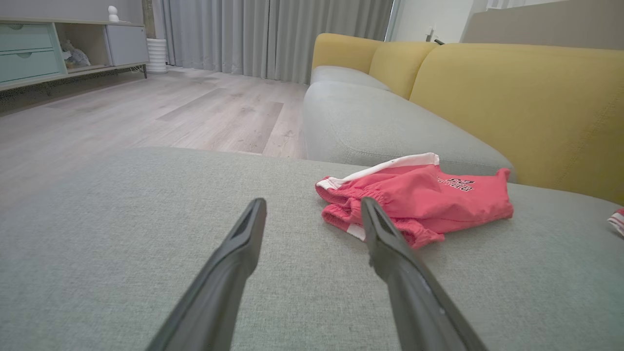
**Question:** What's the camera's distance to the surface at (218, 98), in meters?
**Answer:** roughly 2.107 m

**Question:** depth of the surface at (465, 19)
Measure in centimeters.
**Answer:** roughly 152.9 cm

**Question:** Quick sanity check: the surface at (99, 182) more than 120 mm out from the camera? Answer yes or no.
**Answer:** yes

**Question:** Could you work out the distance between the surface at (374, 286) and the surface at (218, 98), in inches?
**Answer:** roughly 89.6 in

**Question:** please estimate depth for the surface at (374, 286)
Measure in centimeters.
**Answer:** roughly 19.5 cm

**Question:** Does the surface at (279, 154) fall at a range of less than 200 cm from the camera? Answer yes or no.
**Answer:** yes

